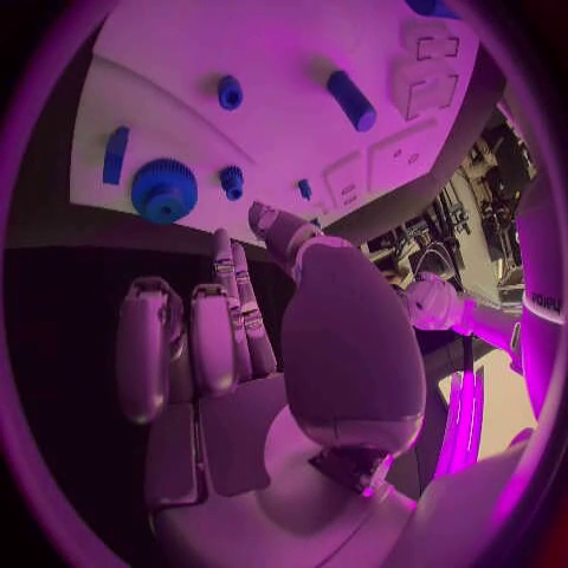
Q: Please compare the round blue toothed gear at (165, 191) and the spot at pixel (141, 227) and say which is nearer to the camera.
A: The round blue toothed gear at (165, 191).
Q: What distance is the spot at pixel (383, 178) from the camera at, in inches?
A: Around 8.3 in.
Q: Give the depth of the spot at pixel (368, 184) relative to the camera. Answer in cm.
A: Around 21.8 cm.
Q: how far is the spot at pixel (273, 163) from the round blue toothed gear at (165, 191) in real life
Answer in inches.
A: Around 4.0 in.
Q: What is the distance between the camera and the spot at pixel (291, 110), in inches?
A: Around 3.7 in.
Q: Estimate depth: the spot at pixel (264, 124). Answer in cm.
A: Around 9.8 cm.
